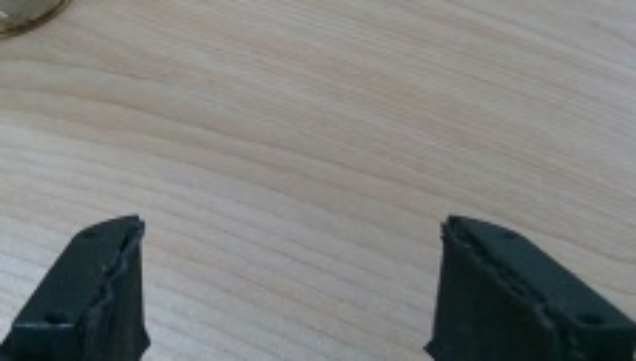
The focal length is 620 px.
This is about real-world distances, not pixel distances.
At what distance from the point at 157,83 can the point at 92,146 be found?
0.108ft

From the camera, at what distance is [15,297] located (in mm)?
153

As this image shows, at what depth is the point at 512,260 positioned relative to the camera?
0.293 ft

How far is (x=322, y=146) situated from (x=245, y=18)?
2.58 inches

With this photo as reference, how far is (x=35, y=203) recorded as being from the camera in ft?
0.562

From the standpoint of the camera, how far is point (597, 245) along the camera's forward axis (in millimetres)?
180

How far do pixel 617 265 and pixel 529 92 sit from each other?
0.065m

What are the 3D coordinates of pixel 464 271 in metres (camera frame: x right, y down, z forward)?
(0.022, 0.014, 0.097)

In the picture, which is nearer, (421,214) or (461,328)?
(461,328)

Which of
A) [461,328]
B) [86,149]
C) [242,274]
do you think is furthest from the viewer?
[86,149]

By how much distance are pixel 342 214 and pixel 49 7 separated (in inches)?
5.25

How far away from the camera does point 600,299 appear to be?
79 mm

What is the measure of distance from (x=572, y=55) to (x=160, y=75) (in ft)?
0.465

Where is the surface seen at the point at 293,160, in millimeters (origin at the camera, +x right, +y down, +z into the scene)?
(-8, -6, 189)

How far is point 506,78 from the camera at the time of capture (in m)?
0.218

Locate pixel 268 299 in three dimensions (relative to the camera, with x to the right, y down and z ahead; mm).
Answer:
(-13, 31, 160)

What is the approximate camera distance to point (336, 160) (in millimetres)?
190

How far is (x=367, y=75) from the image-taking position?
21.4 cm

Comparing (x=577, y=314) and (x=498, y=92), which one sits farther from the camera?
(x=498, y=92)

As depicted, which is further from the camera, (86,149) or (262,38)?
(262,38)

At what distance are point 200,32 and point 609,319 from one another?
7.06 inches

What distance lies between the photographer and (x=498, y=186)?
7.48 inches

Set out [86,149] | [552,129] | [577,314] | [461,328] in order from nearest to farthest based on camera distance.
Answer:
[577,314] → [461,328] → [86,149] → [552,129]
